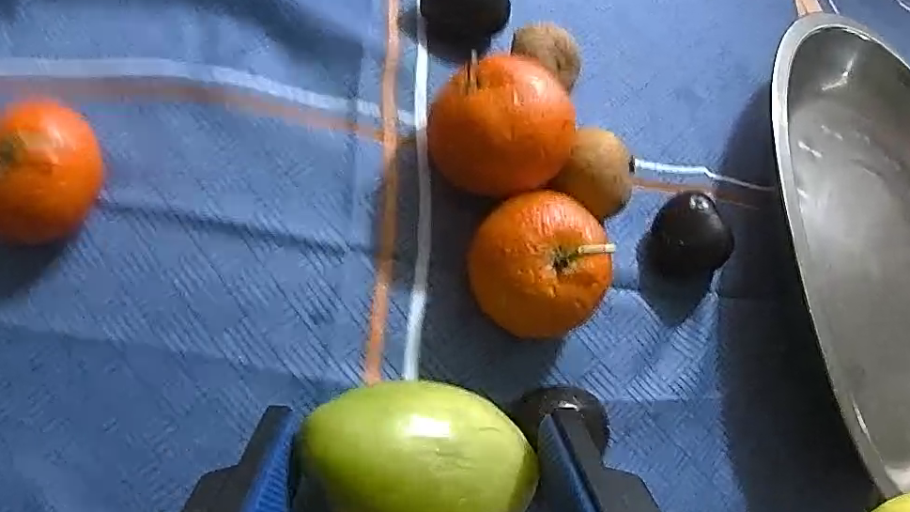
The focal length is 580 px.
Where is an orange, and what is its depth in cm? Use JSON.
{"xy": [542, 256], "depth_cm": 13.2}
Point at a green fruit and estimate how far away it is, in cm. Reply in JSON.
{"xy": [422, 469], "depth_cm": 10.2}
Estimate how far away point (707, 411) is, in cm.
15.8
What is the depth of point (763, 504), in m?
0.15
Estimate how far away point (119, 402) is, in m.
0.12
